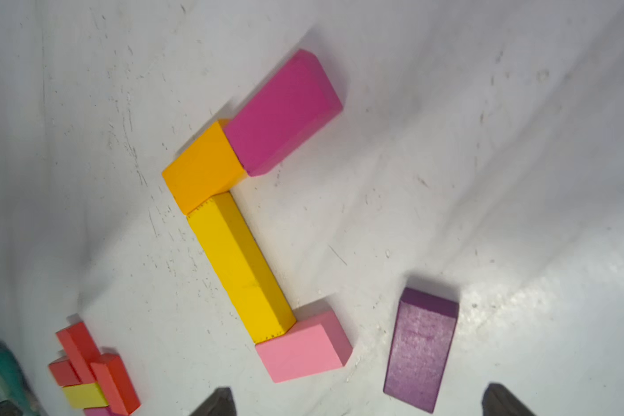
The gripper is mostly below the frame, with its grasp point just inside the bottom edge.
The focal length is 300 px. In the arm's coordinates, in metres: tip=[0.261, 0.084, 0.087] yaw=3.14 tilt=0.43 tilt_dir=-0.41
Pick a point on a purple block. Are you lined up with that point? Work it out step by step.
Purple block: pixel (427, 314)
Where the gripper would land: (405, 305)
Error right in the image ≈ 0.011 m
Error up in the image ≈ -0.002 m
Image right, in the arm's axes = (cos(yaw), sin(yaw)) = (cos(3.14), sin(3.14)) = (-1.000, 0.002)
Image up, in the arm's axes = (-sin(yaw), cos(yaw)) = (-0.002, -1.000)
Move = error right × image right + error up × image up = 0.011 × (-1.000, 0.002) + (-0.002) × (-0.002, -1.000) = (-0.011, 0.002) m
New position = tip + move = (0.261, 0.084) + (-0.011, 0.002) = (0.250, 0.086) m
Length of the move = √((-0.011)² + 0.002²) = 0.011 m
Lined up (within 0.02 m)? 0.011 < 0.02, so yes
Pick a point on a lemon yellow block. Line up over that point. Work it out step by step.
Lemon yellow block: pixel (217, 222)
Where the gripper would land: (405, 305)
Error right in the image ≈ -0.116 m
Error up in the image ≈ 0.029 m
Image right, in the arm's axes = (cos(yaw), sin(yaw)) = (cos(3.14), sin(3.14)) = (-1.000, 0.002)
Image up, in the arm's axes = (-sin(yaw), cos(yaw)) = (-0.002, -1.000)
Move = error right × image right + error up × image up = -0.116 × (-1.000, 0.002) + 0.029 × (-0.002, -1.000) = (0.116, -0.029) m
New position = tip + move = (0.261, 0.084) + (0.116, -0.029) = (0.377, 0.055) m
Length of the move = √(0.116² + (-0.029)²) = 0.120 m
Lined up already (within 0.02 m)? 0.120 ≥ 0.02, so no
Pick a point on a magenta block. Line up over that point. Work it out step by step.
Magenta block: pixel (294, 105)
Where the gripper would land: (405, 305)
Error right in the image ≈ -0.056 m
Error up in the image ≈ 0.089 m
Image right, in the arm's axes = (cos(yaw), sin(yaw)) = (cos(3.14), sin(3.14)) = (-1.000, 0.002)
Image up, in the arm's axes = (-sin(yaw), cos(yaw)) = (-0.002, -1.000)
Move = error right × image right + error up × image up = -0.056 × (-1.000, 0.002) + 0.089 × (-0.002, -1.000) = (0.056, -0.089) m
New position = tip + move = (0.261, 0.084) + (0.056, -0.089) = (0.317, -0.005) m
Length of the move = √(0.056² + (-0.089)²) = 0.105 m
Lined up already (within 0.02 m)? 0.105 ≥ 0.02, so no
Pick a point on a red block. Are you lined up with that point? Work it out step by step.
Red block: pixel (113, 379)
Where the gripper would land: (405, 305)
Error right in the image ≈ -0.292 m
Error up in the image ≈ -0.144 m
Image right, in the arm's axes = (cos(yaw), sin(yaw)) = (cos(3.14), sin(3.14)) = (-1.000, 0.002)
Image up, in the arm's axes = (-sin(yaw), cos(yaw)) = (-0.002, -1.000)
Move = error right × image right + error up × image up = -0.292 × (-1.000, 0.002) + (-0.144) × (-0.002, -1.000) = (0.292, 0.143) m
New position = tip + move = (0.261, 0.084) + (0.292, 0.143) = (0.553, 0.227) m
Length of the move = √(0.292² + 0.143²) = 0.325 m
Lined up (within 0.02 m)? 0.325 ≥ 0.02, so no
